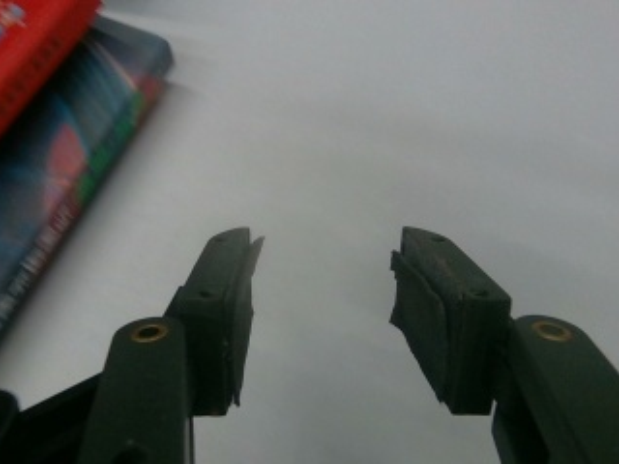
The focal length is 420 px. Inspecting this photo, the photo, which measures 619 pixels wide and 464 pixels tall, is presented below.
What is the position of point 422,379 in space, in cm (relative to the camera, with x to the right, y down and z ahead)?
(3.9, 5.1, 14.6)

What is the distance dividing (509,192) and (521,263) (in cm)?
3.1

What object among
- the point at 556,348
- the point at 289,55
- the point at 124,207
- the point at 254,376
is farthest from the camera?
the point at 289,55

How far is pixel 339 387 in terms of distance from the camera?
147 mm

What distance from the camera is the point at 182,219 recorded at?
182 mm

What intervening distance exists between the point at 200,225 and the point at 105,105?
67 millimetres

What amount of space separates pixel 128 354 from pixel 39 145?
0.149 meters

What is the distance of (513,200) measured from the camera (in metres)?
0.171

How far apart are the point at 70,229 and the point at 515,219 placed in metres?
0.190

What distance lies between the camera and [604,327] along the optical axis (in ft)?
0.486

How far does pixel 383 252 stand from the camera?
0.167 m

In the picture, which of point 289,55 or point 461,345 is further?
point 289,55

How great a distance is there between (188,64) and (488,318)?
206 millimetres

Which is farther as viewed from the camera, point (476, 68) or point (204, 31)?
point (204, 31)

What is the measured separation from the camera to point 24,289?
0.522 feet

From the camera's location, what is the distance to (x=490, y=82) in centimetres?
19.7

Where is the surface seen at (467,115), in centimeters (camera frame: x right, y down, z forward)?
(7.0, -5.2, 19.1)

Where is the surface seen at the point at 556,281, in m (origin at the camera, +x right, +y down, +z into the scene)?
(0.089, 0.018, 0.156)

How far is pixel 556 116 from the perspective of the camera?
0.609 ft

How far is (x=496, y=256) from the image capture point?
162mm

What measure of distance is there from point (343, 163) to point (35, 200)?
127mm

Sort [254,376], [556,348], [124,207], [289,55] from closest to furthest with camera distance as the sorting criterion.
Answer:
1. [556,348]
2. [254,376]
3. [124,207]
4. [289,55]

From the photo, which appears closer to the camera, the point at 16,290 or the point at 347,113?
the point at 16,290
